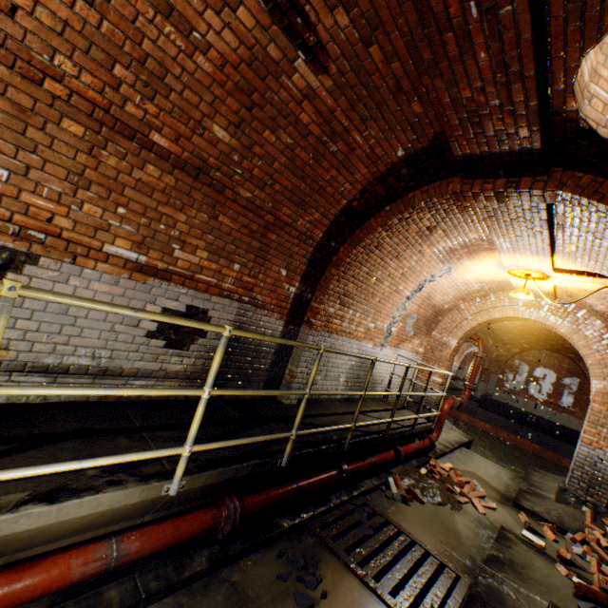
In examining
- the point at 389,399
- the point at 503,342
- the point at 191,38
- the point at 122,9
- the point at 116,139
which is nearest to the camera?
the point at 122,9

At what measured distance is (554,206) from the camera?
13.0 ft

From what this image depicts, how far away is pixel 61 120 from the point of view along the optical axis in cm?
234

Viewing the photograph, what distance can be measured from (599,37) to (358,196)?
8.38 ft

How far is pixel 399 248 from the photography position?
18.4ft

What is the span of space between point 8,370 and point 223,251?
7.35 ft

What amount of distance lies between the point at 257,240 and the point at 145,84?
6.21 feet

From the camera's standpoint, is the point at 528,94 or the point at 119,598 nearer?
the point at 119,598

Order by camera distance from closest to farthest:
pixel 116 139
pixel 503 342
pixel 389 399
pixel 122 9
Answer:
pixel 122 9 < pixel 116 139 < pixel 389 399 < pixel 503 342

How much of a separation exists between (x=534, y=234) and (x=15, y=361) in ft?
21.3

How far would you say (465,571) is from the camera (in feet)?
12.9

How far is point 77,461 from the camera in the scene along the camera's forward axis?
5.92ft

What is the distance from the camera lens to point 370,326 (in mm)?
6652

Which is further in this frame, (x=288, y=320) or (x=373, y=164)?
(x=288, y=320)

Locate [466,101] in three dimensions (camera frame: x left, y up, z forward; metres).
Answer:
(-1.43, 1.79, 2.68)

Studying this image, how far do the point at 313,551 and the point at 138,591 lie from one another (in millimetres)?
1858

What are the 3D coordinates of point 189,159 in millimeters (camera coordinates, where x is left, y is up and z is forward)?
(1122, 1420, 2980)

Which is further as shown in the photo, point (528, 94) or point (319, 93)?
point (319, 93)

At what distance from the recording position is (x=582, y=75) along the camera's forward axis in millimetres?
2426

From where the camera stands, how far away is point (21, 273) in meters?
2.47

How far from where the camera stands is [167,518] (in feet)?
8.32

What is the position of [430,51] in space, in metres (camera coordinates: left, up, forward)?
(-0.98, 1.94, 2.34)

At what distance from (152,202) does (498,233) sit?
5.08m
